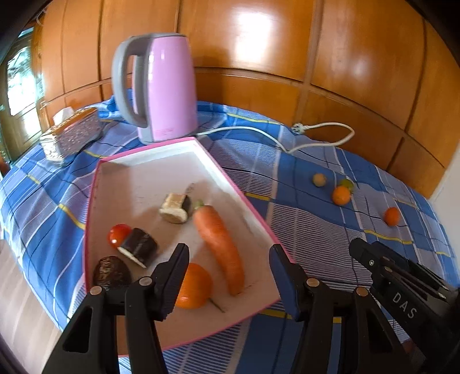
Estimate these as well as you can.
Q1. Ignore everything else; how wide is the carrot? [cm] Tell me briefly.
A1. Roughly 2.5 cm.

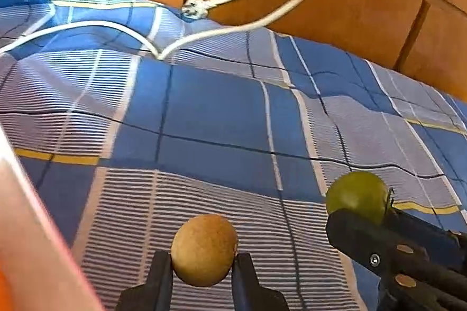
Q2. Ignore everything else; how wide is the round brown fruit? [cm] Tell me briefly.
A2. Roughly 2.3 cm.

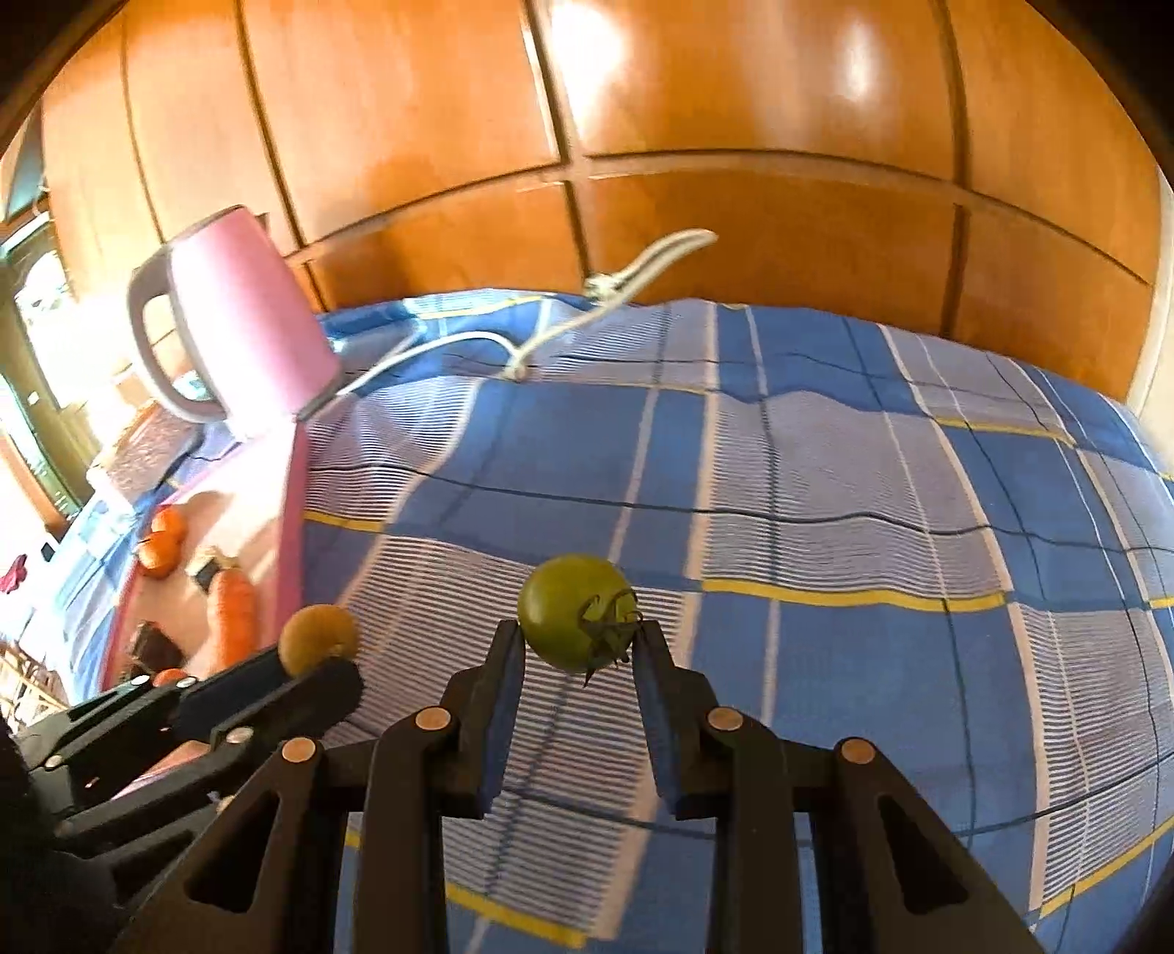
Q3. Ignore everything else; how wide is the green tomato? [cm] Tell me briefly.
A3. Roughly 3.1 cm.

